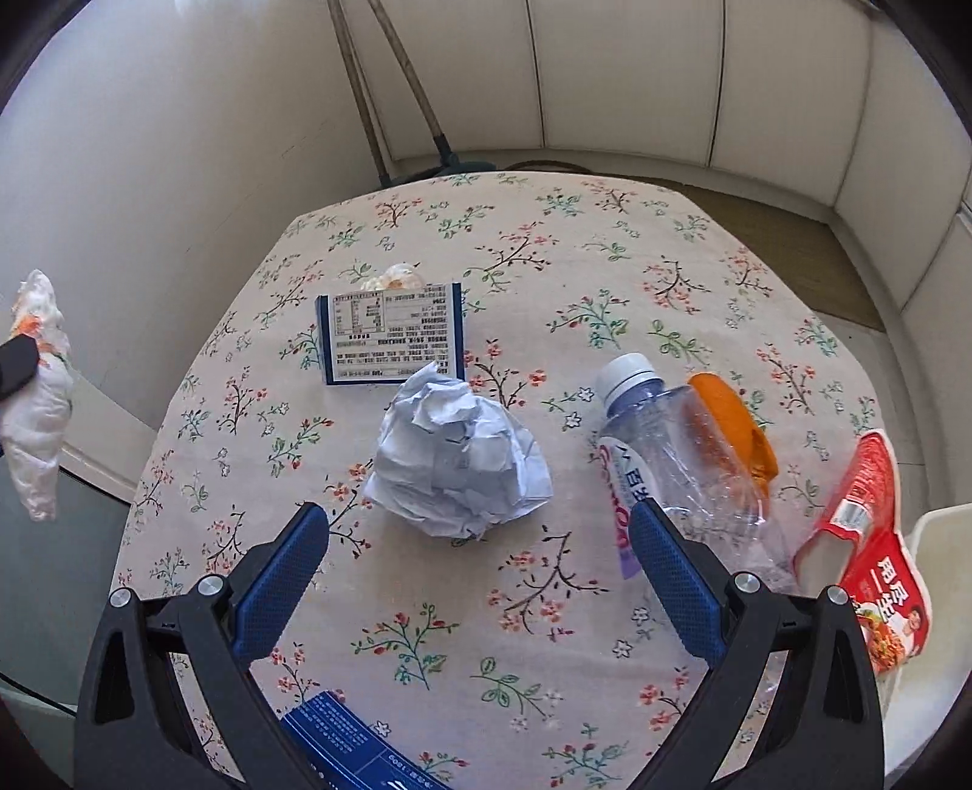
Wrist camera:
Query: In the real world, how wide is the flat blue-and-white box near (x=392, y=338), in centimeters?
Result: 5.6 centimeters
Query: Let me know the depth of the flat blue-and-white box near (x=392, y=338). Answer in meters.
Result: 0.209 meters
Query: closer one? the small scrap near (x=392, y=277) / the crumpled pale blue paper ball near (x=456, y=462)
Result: The crumpled pale blue paper ball
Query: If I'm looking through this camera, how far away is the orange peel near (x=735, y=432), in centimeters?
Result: 16.0 centimeters
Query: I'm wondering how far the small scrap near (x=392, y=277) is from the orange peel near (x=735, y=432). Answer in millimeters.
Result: 222 millimeters
